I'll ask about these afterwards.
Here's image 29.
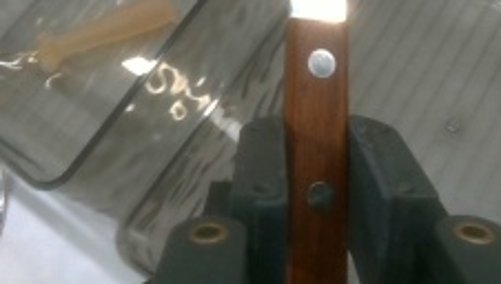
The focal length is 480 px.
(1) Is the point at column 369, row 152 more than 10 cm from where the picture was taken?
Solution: Nope.
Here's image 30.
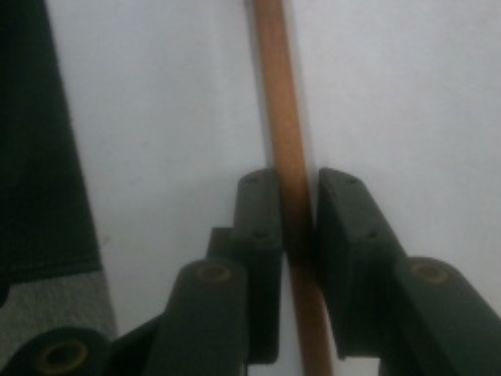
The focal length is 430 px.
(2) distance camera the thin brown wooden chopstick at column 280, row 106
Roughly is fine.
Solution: 10 cm.
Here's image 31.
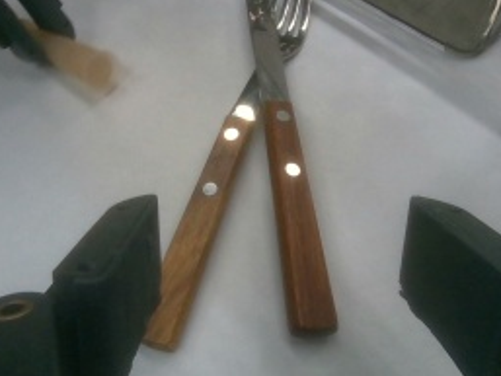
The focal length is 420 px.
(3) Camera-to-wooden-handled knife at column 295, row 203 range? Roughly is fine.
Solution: 16 cm.
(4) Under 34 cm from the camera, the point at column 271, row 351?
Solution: Yep.
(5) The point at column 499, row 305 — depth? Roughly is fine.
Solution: 7 cm.
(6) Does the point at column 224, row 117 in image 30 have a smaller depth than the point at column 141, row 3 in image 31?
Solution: Yep.
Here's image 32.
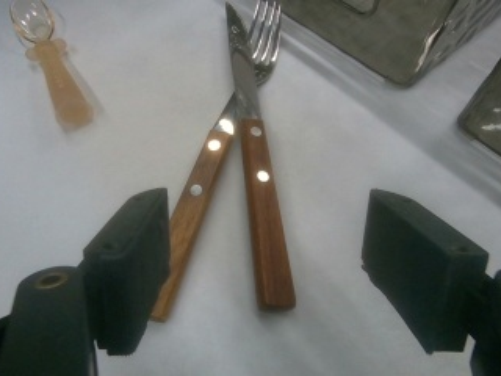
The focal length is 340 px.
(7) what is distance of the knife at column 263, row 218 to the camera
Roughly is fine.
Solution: 16 cm.
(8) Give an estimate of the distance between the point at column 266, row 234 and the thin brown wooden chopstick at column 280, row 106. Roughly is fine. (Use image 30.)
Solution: 4 cm.
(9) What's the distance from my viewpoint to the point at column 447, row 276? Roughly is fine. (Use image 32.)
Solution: 7 cm.
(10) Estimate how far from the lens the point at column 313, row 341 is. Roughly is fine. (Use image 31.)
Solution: 14 cm.
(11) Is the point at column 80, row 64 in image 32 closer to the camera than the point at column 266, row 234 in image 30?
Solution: Nope.
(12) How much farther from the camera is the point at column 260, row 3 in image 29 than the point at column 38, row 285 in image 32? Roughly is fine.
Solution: 17 cm.
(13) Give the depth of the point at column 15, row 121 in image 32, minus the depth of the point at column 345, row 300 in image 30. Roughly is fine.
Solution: 13 cm.
